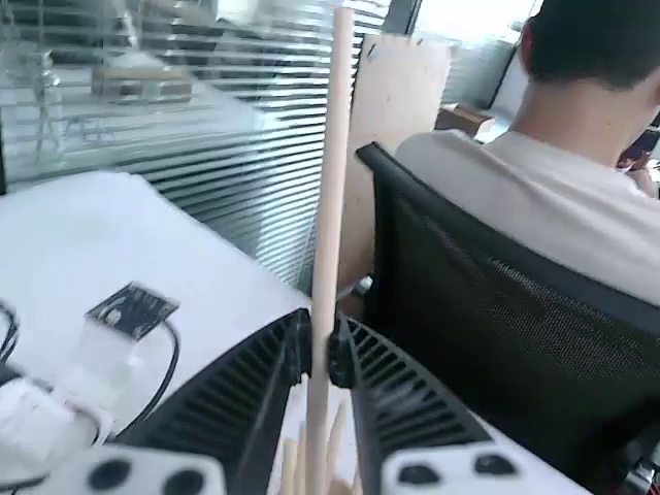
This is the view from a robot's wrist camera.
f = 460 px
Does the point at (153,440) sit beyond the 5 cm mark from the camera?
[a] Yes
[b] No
[a] Yes

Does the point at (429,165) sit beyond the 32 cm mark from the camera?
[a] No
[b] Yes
[b] Yes

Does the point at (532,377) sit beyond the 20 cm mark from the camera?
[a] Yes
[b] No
[a] Yes

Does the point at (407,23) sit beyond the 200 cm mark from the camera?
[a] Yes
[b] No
[b] No

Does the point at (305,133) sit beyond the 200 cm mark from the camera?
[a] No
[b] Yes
[a] No

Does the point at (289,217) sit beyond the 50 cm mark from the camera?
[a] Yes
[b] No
[a] Yes

